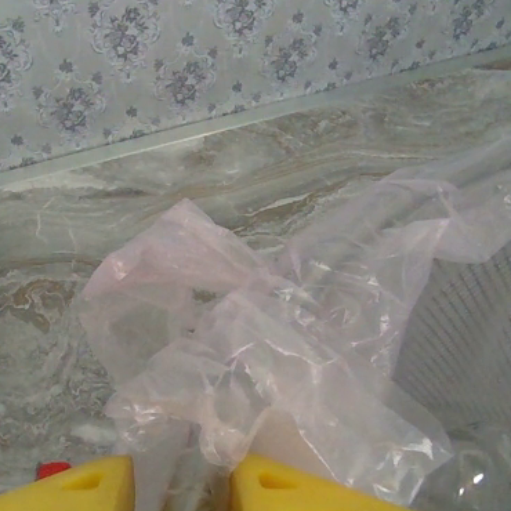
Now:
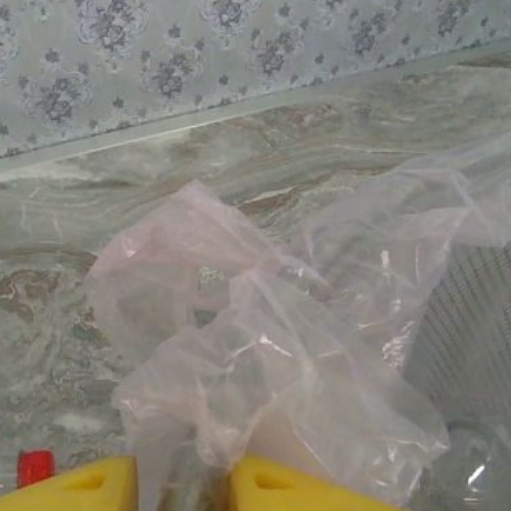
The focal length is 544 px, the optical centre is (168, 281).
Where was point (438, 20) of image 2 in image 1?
[453, 23]
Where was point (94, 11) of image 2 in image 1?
[108, 21]
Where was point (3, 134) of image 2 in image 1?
[18, 144]
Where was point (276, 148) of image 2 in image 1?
[291, 155]
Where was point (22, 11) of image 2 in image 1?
[37, 23]
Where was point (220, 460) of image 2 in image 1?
moved
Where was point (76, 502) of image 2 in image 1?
on the gripper
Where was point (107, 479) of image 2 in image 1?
on the gripper
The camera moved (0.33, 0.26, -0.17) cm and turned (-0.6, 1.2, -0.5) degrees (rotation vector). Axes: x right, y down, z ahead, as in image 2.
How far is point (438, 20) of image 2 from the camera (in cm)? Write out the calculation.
Match in image 1: (453, 23)
Lens distortion: small
Corrected for the turn = (453, 23) rotated by (0.6, -1.2, 0.5) degrees = (442, 21)
Shift in x = 442 − 438 = 4 px, too small to triangulate
Depth by eye ≈ 61.2 cm
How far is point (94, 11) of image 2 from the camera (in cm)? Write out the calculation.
Match in image 1: (108, 21)
Lens distortion: small
Corrected for the turn = (108, 21) rotated by (0.6, -1.2, 0.5) degrees = (98, 13)
Shift in x = 98 − 94 = 4 px, too small to triangulate
Depth by eye ≈ 45.5 cm
